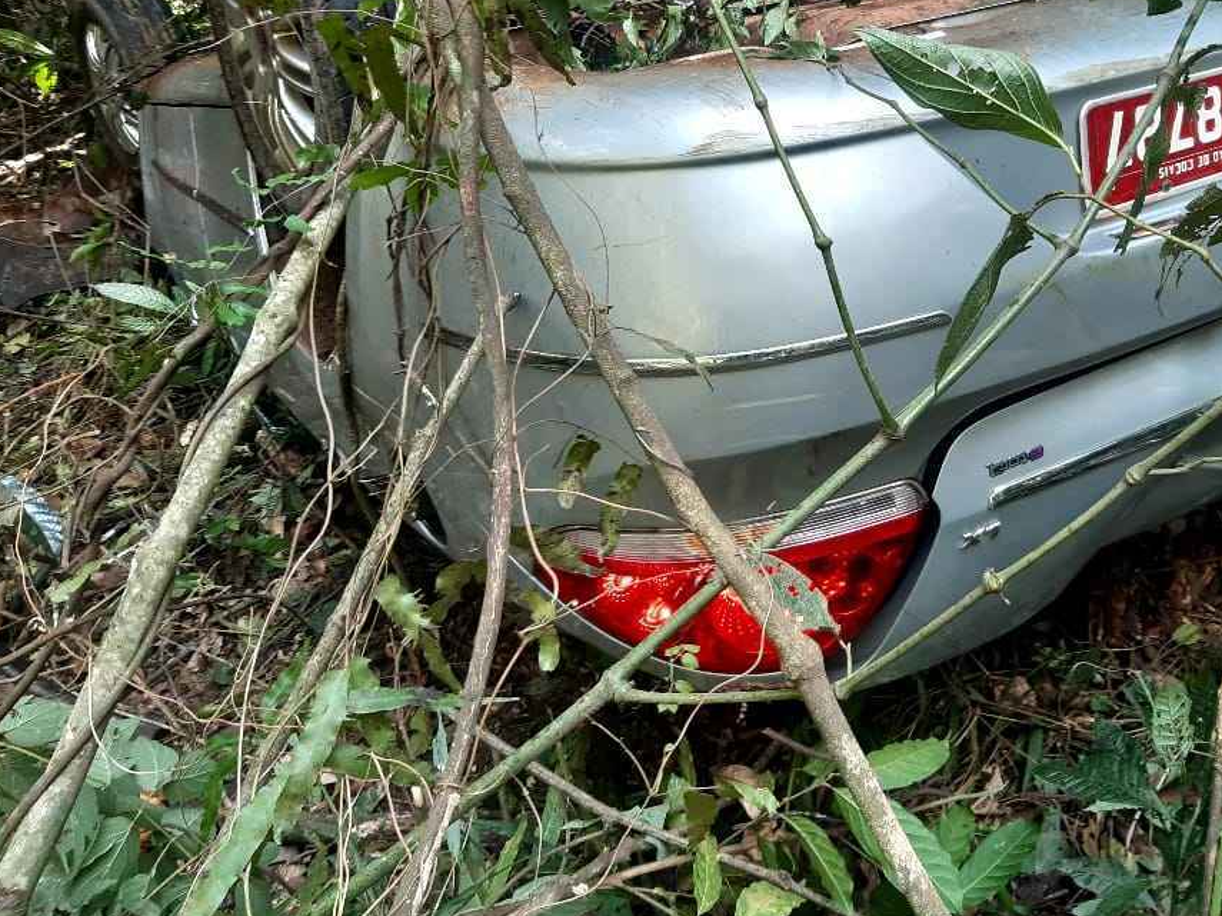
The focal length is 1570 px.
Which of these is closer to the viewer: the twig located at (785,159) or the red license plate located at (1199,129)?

The twig is closest.

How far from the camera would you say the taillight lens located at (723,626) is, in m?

About 1.957 meters from the camera.

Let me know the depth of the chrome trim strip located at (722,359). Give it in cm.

Around 183.8 centimeters.

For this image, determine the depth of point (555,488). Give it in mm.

I'd say 1891 millimeters.

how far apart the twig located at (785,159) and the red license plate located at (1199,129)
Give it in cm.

It's about 70.6 centimeters.

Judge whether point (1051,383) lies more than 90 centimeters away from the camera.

yes

